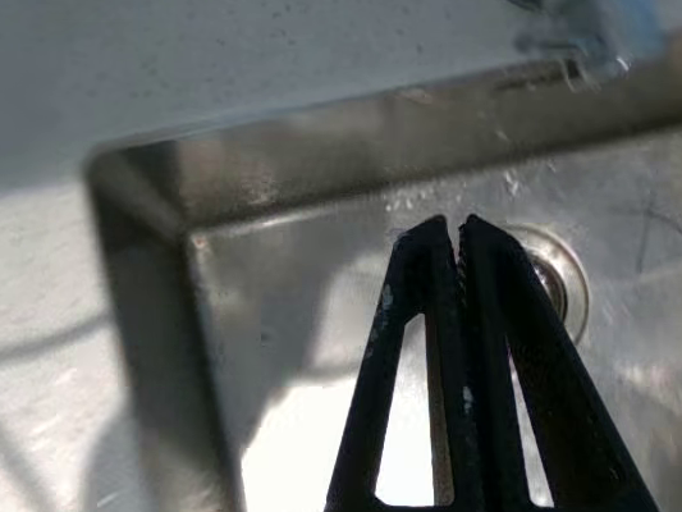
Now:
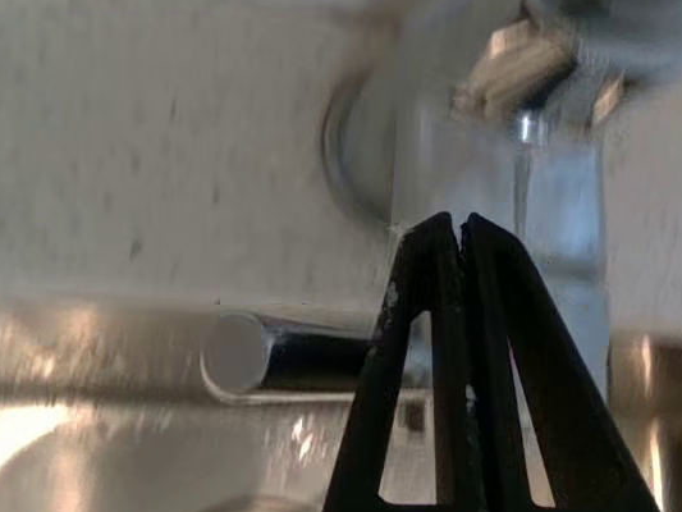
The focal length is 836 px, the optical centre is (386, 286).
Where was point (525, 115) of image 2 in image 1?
out of view
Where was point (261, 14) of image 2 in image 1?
out of view
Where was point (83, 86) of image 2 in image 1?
out of view
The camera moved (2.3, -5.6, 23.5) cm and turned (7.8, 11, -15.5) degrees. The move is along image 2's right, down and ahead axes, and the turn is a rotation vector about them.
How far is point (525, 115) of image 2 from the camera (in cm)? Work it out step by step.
Same point in image 1: out of view, so can't triangulate
Estimated depth ≈ 16.8 cm
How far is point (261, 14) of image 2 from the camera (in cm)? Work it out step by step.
Same point in image 1: out of view, so can't triangulate
Estimated depth ≈ 24.6 cm
